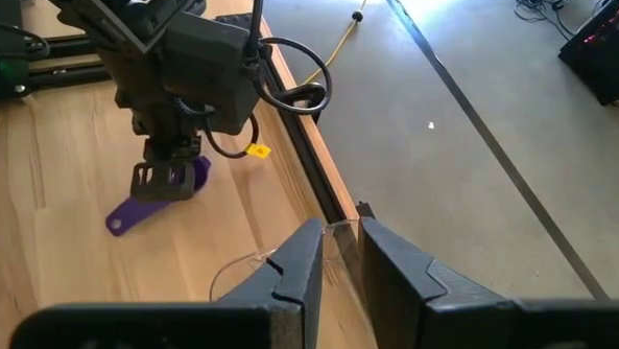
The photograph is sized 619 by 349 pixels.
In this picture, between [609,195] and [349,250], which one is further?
[609,195]

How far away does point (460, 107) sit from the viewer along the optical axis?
6.082 feet

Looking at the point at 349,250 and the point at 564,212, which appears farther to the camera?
the point at 564,212

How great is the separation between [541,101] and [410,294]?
2432 millimetres

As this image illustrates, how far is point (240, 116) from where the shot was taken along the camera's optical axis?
28.0 cm

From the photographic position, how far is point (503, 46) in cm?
220.5

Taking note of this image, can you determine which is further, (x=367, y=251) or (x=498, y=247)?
(x=498, y=247)

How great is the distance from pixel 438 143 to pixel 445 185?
0.236m

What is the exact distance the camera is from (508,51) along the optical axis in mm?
2192

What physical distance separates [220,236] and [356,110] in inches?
54.58

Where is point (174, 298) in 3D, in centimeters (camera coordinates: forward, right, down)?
(37.0, -14.8, 13.6)

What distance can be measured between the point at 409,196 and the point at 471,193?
0.322 meters

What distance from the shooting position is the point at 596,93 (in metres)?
2.131

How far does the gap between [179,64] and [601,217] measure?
2134mm

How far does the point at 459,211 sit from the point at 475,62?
107.2 cm

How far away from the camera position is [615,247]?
160.5 centimetres

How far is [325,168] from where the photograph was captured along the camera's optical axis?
46.8cm

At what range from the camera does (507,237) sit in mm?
1514

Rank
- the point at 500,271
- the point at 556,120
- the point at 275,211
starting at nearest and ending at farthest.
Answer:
the point at 275,211 → the point at 500,271 → the point at 556,120

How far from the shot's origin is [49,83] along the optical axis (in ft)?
1.479

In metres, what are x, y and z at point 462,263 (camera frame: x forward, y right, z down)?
(1.413, 0.647, 0.376)

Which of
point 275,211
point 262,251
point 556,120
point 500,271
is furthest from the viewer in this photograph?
point 556,120

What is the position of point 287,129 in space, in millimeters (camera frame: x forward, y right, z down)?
(502, -32, -67)
